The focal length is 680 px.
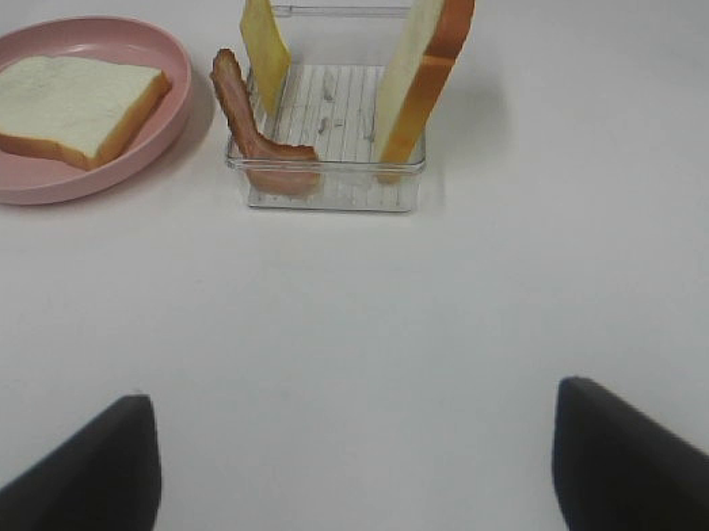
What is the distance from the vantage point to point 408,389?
1.255 ft

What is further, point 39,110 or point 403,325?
point 39,110

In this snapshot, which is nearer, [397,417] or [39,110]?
[397,417]

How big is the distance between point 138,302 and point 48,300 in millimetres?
58

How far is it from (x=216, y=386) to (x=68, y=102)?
263 millimetres

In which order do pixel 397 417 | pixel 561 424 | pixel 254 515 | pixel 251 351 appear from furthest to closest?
pixel 251 351 > pixel 397 417 > pixel 254 515 > pixel 561 424

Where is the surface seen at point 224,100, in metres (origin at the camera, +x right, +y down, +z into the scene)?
(-0.084, -0.107, 0.437)

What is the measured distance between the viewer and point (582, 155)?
19.66 inches

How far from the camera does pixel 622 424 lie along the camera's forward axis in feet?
0.324

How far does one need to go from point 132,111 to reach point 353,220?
0.190m

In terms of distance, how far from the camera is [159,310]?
0.420m

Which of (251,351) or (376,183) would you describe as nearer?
(251,351)

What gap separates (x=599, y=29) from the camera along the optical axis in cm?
59.9

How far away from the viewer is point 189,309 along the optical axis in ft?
1.378

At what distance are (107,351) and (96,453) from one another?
12.93 inches

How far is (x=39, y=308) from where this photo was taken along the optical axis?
1.388 ft

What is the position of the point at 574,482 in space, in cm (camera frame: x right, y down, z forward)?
(3.6, 3.6, 11.2)

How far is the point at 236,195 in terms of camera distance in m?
0.480

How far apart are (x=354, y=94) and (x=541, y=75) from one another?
155 millimetres

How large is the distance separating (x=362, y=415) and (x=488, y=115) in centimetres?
27.2

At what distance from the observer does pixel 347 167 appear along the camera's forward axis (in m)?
0.439

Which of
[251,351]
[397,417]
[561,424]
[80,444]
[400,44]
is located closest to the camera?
[80,444]

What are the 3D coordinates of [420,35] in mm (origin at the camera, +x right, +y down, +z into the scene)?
(42, -146, 431)
